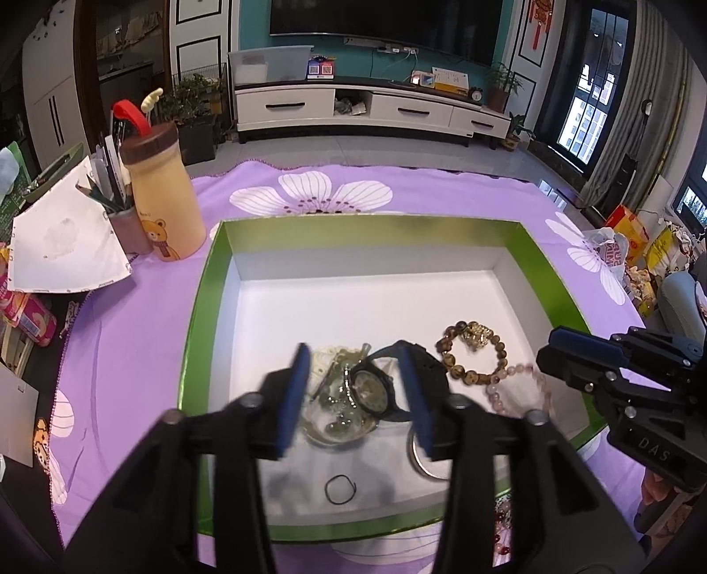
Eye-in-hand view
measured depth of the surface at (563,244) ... 35.1 cm
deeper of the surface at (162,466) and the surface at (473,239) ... the surface at (473,239)
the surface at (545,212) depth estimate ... 41.2 cm
